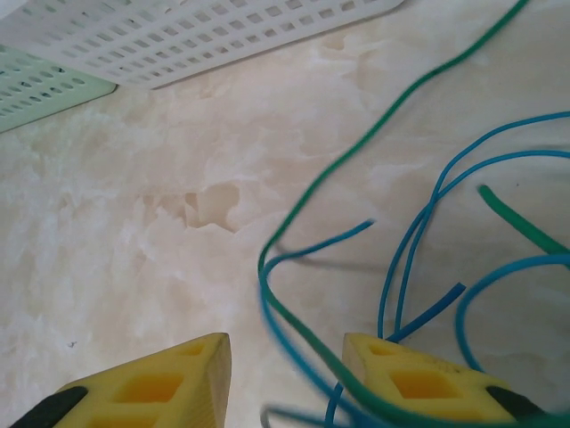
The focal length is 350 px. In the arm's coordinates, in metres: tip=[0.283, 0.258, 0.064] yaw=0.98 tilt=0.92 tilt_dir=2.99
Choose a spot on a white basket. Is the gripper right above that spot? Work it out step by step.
White basket: at (143, 44)
Spot straight below the gripper: (352, 348)
Gap right in the image: about -0.087 m
Gap up in the image: about 0.151 m
Image right, in the arm's axes = (cos(yaw), sin(yaw)) = (cos(0.98), sin(0.98)) = (0.557, 0.830)
Image up, in the arm's axes = (-sin(yaw), cos(yaw)) = (-0.830, 0.557)
Move = gap right * image right + gap up * image up = -0.087 * (0.557, 0.830) + 0.151 * (-0.830, 0.557) = (-0.174, 0.012) m
Goal = tip + move = (0.283, 0.258) + (-0.174, 0.012) = (0.109, 0.270) m
Length of the move = sqrt((-0.174)^2 + 0.012^2) = 0.174 m
Lined up (within 0.02 m)? 0.174 >= 0.02, so no
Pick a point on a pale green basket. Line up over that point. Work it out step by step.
Pale green basket: at (38, 88)
Spot straight below the gripper: (352, 348)
Gap right in the image: about -0.227 m
Gap up in the image: about 0.189 m
Image right, in the arm's axes = (cos(yaw), sin(yaw)) = (cos(0.98), sin(0.98)) = (0.557, 0.830)
Image up, in the arm's axes = (-sin(yaw), cos(yaw)) = (-0.830, 0.557)
Move = gap right * image right + gap up * image up = -0.227 * (0.557, 0.830) + 0.189 * (-0.830, 0.557) = (-0.283, -0.083) m
Goal = tip + move = (0.283, 0.258) + (-0.283, -0.083) = (0.000, 0.175) m
Length of the move = sqrt((-0.283)^2 + (-0.083)^2) = 0.295 m
Lined up before the move (within 0.02 m)? 0.295 >= 0.02, so no
